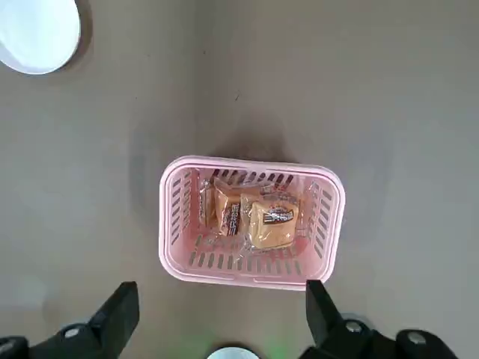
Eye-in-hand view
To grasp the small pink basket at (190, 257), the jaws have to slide left.
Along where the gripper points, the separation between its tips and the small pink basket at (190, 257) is 13 in.
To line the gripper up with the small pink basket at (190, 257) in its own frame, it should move 3 in left and 5 in down.
